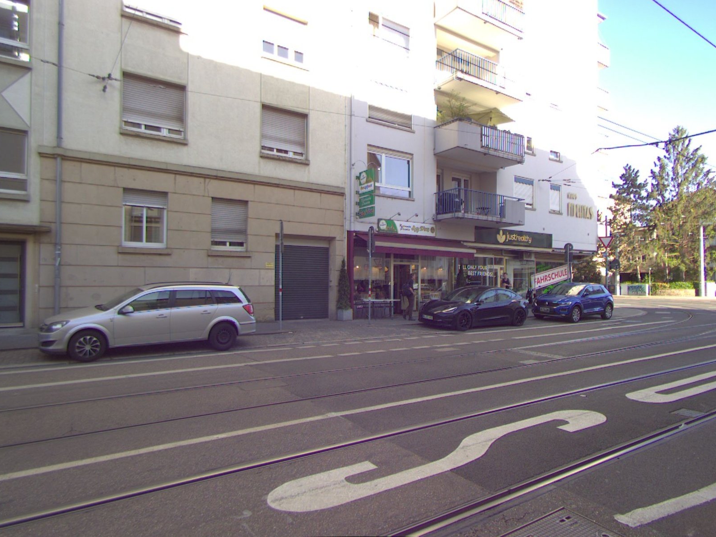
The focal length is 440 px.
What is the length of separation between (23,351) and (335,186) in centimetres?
1044

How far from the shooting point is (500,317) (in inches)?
624

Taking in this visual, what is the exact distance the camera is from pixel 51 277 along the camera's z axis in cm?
1172

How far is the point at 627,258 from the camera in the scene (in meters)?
55.6

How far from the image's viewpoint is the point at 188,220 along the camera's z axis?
44.7ft

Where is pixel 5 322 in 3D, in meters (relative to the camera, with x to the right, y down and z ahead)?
(-9.20, 1.36, 11.62)

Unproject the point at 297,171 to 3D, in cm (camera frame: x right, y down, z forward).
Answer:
(-214, -329, 1568)

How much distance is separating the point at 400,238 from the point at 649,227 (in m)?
50.0

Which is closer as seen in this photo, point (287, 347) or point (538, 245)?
point (287, 347)

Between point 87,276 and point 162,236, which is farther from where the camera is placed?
point 162,236

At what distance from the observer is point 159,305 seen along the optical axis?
9582mm

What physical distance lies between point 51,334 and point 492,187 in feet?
61.2

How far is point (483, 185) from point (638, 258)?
44.6 m

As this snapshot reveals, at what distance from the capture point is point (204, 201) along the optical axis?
13900 mm

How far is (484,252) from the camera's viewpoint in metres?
22.1

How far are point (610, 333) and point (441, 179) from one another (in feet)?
36.4

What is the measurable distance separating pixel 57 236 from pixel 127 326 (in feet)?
15.0

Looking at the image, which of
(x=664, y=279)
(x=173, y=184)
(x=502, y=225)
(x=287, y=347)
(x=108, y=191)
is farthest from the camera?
(x=664, y=279)

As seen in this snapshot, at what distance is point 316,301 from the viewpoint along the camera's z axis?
1641 centimetres

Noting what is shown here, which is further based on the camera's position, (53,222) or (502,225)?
(502,225)

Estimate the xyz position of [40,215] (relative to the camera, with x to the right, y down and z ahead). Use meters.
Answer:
(-8.32, -1.32, 11.64)

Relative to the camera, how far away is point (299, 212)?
15.7 meters

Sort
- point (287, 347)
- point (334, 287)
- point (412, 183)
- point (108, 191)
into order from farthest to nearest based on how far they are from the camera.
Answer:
point (412, 183) > point (334, 287) > point (108, 191) > point (287, 347)
